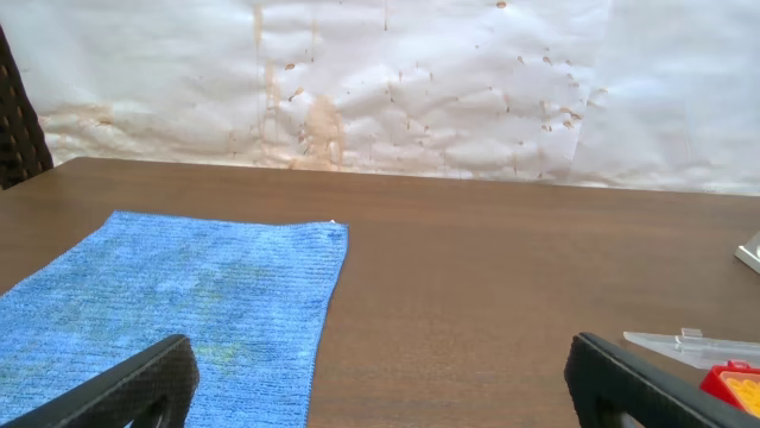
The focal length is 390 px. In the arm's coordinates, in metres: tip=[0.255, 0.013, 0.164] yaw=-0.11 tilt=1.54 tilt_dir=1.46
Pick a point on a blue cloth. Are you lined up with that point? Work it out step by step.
Blue cloth: at (226, 283)
Going straight down, the gripper lands: below the picture
Error right in the picture ≈ -0.151 m
Error up in the picture ≈ 0.221 m
Picture right, in the arm's axes = (cos(yaw), sin(yaw)) = (cos(-0.11), sin(-0.11)) = (0.994, -0.110)
Picture up, in the arm's axes = (-sin(yaw), cos(yaw)) = (0.110, 0.994)
Move = error right × picture right + error up × picture up = -0.151 × (0.994, -0.110) + 0.221 × (0.110, 0.994) = (-0.126, 0.236) m
New position = tip + move = (0.255, 0.013) + (-0.126, 0.236) = (0.129, 0.249) m
Length of the move = √((-0.126)² + 0.236²) = 0.268 m
Lined up (within 0.02 m)? 0.268 ≥ 0.02, so no
